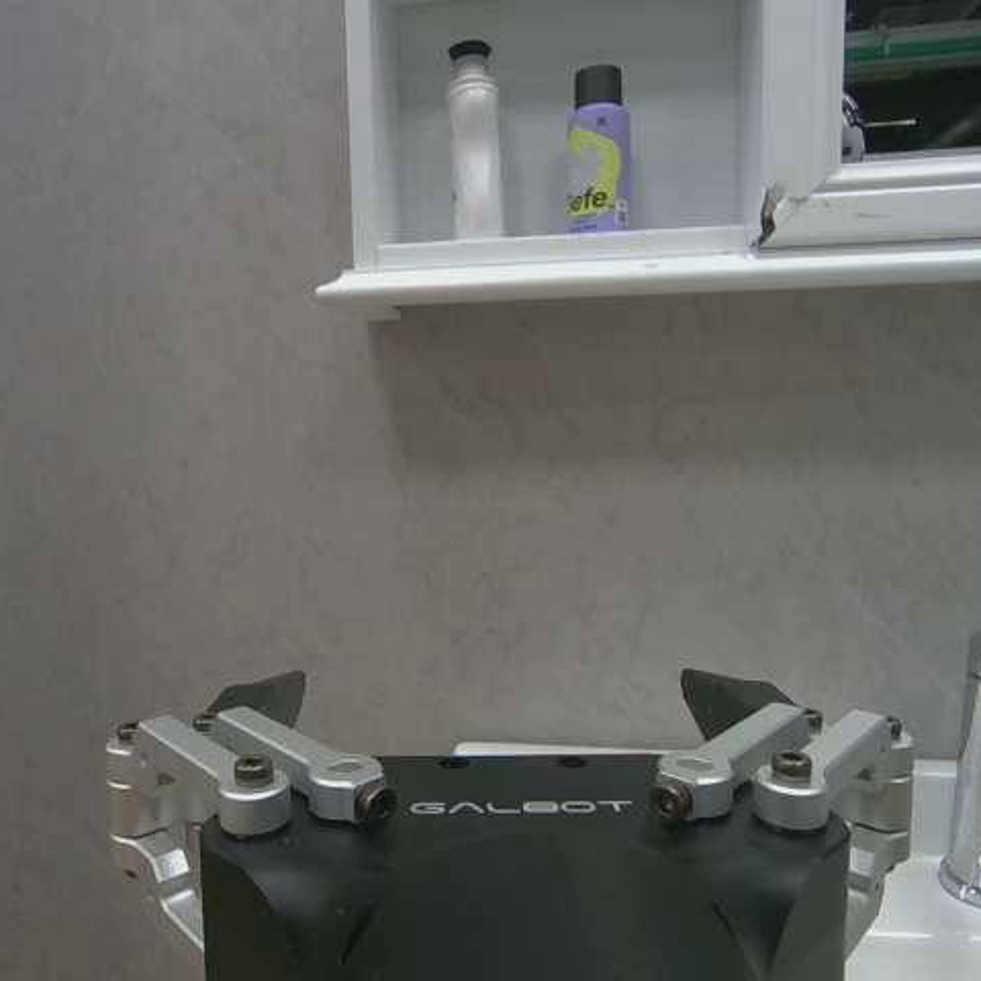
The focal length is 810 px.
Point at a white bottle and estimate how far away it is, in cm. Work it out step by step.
Pixel: (475, 92)
Edge pixels: (470, 41), (480, 235)
Size in pixels = √((480 − 470)² + (235 − 41)²) = 194 px
True size ≈ 14.2 cm
Distance = focal length × true size / size in pixels = 810 × 14.2 / 194 = 59.3 cm
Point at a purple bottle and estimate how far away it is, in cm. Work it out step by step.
Pixel: (601, 121)
Edge pixels: (599, 66), (599, 229)
Size in pixels = 229 − 66 = 163 px
True size ≈ 10.8 cm
Distance = focal length × true size / size in pixels = 810 × 10.8 / 163 = 53.7 cm
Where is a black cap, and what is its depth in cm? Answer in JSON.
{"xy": [597, 80], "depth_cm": 53.3}
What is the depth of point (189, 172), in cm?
64.7
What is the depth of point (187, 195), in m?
0.650
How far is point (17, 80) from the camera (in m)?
0.656
